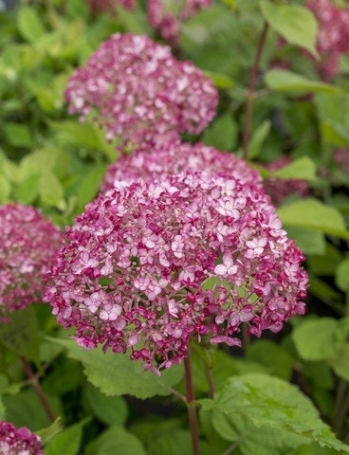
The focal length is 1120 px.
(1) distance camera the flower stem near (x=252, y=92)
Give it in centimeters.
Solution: 92.9cm
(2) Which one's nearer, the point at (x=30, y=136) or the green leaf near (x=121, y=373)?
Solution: the green leaf near (x=121, y=373)
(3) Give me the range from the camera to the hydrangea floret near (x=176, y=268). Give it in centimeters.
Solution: 60.7cm
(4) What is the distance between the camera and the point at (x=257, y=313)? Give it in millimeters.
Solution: 625mm
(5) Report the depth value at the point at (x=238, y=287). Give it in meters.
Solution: 0.610m
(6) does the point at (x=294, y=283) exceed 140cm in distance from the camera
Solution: no
